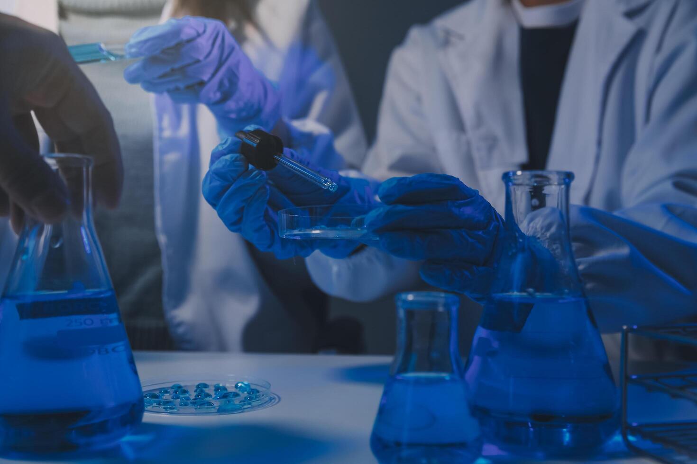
Input: Guess how far the glass dropper pipette is from the lens. Give it in m.
Output: around 0.655 m
Input: What's the range from the camera to the clear petri dish held in hand near [325, 222], in m?
Output: around 0.642 m
Input: I want to know how far the blue nitrile glove near [464, 242] is from the camera. Give it in m.
Output: around 0.623 m
Input: depth from camera for pixel [433, 263]
Give it in m.
Output: around 0.642 m
Input: Let me check the distance from the blue nitrile glove near [464, 242] to the glass dropper pipette near [274, 156]. Give it in m.
Output: around 0.160 m
